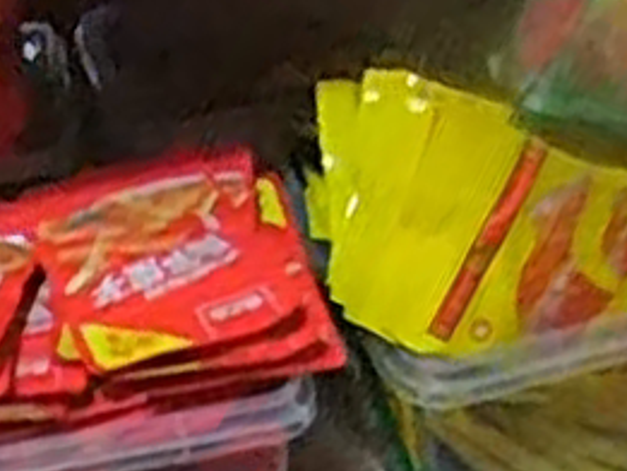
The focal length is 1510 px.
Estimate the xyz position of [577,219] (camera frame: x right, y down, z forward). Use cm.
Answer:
(8.2, -0.5, 47.8)

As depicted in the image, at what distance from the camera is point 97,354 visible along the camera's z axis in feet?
1.53

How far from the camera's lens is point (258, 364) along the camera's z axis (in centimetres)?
46.8

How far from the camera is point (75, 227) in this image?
0.53 meters

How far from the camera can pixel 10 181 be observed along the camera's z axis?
1.978ft

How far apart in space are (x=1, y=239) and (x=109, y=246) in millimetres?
47

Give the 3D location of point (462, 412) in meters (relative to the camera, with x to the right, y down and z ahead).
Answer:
(0.048, 0.057, 0.493)

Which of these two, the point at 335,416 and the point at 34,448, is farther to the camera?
the point at 335,416

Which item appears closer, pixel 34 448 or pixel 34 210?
pixel 34 448

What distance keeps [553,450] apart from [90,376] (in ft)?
0.57

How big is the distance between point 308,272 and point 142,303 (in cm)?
6.3

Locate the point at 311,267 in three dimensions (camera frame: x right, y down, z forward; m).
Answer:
(-0.001, 0.011, 0.520)

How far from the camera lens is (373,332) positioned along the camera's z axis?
0.49 meters

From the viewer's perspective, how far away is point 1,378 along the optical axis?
45.5cm

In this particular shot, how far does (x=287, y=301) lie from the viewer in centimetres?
48.3

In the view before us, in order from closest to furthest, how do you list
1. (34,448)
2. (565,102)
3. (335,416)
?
(34,448) < (565,102) < (335,416)

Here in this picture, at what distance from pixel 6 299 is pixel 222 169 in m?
0.10

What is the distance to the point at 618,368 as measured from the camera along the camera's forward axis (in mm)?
500

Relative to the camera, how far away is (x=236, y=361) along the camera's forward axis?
46.6 cm

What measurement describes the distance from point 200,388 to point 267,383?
2.1 cm

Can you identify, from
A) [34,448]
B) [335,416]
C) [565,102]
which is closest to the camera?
[34,448]

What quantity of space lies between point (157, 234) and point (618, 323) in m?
0.15
